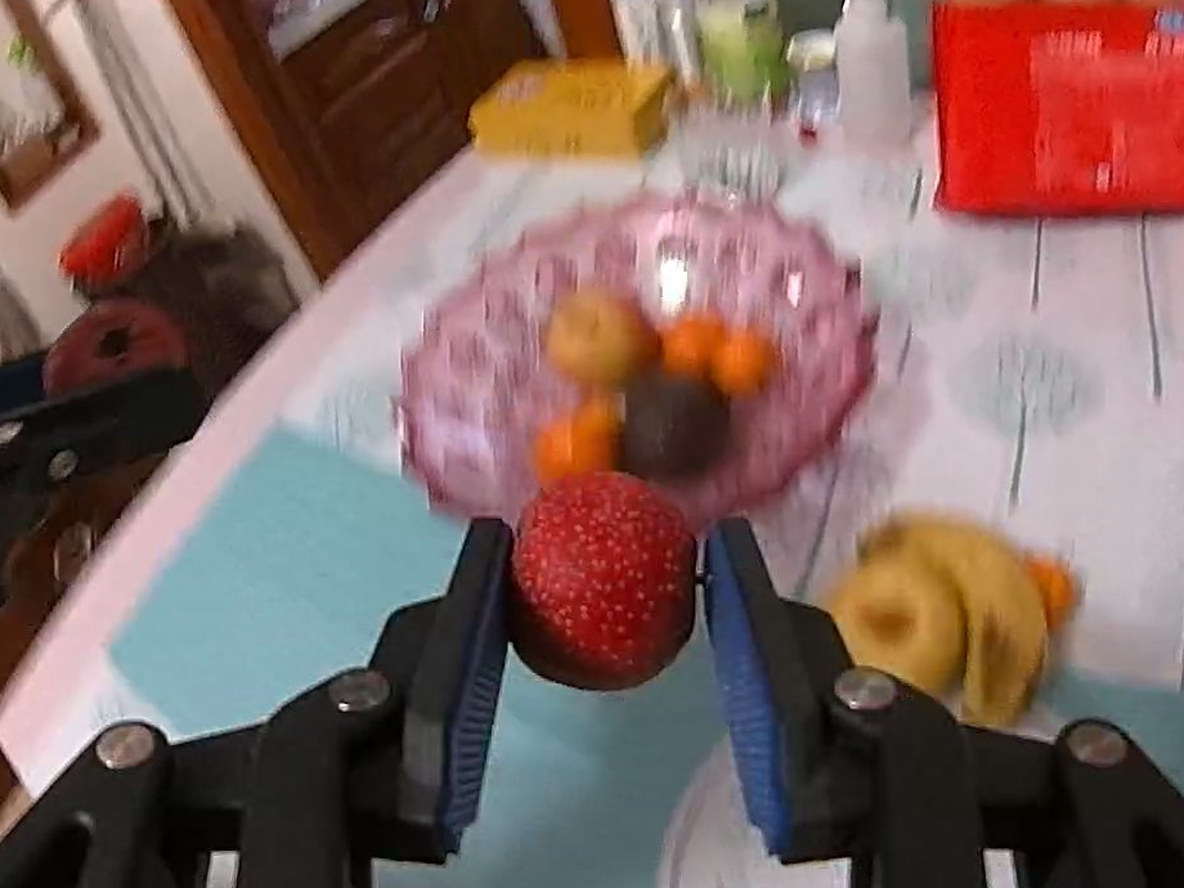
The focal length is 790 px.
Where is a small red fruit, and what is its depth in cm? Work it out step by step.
Position in the image: (601, 560)
Endpoints: (511, 577), (693, 583)
Apparent span = √((693 − 511)² + (583 − 577)²) = 182 px
Real span ≈ 2.6 cm
Depth = focal length × real span ÷ apparent span = 790 × 2.6 ÷ 182 = 11.3 cm
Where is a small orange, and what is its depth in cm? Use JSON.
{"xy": [744, 362], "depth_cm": 43.5}
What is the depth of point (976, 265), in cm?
50.4
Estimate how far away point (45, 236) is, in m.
1.32
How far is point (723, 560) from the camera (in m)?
0.11
